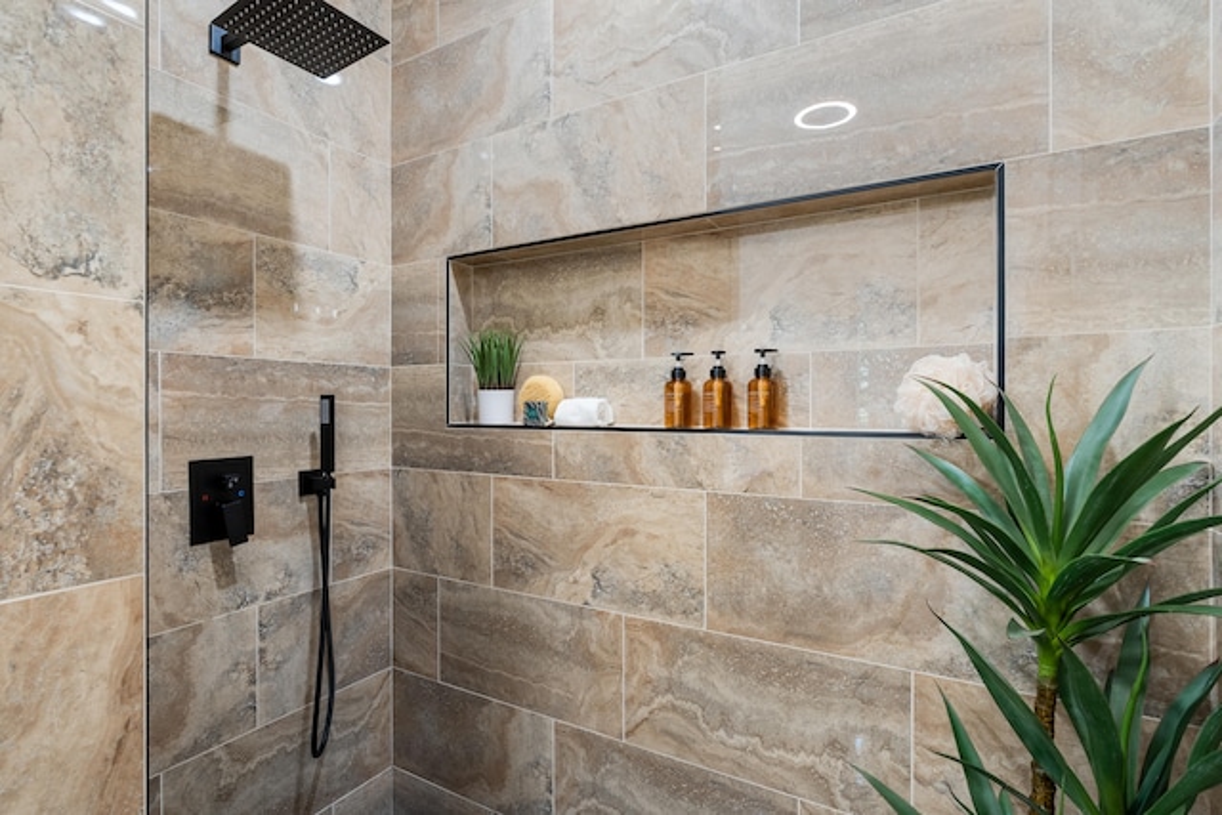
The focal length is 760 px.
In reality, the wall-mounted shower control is 0.14 m wide.
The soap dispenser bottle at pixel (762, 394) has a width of 0.06 m.
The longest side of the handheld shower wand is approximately 0.91 m.
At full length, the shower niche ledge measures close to 1.25 m.
